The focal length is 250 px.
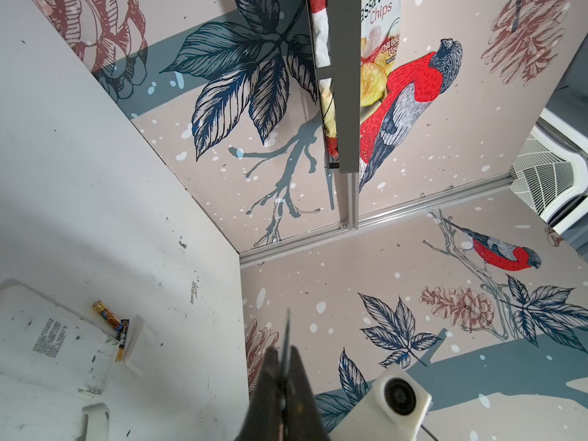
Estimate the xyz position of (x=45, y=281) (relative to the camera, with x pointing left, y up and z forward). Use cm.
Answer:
(24.1, -5.5, 22.7)

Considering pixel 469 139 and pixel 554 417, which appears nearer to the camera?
pixel 554 417

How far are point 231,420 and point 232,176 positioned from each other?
0.513 metres

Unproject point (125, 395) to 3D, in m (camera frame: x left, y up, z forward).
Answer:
(0.200, -0.193, 0.285)

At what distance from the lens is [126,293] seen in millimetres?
324

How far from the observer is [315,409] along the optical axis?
6.7cm

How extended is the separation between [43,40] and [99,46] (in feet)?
0.302

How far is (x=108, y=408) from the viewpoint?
257 millimetres

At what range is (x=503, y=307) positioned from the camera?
67.9cm

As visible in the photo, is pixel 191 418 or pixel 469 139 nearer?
pixel 191 418

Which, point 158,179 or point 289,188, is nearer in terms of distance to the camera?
point 158,179

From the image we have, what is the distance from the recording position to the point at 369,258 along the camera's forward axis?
32.62 inches

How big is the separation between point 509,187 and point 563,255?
0.776 feet

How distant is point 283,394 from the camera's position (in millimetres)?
75

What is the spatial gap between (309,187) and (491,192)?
621mm

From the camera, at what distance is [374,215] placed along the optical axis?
87.9 centimetres

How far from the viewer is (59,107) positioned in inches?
11.29

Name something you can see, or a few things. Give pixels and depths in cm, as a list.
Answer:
- white remote control (35,340): 19.4 cm
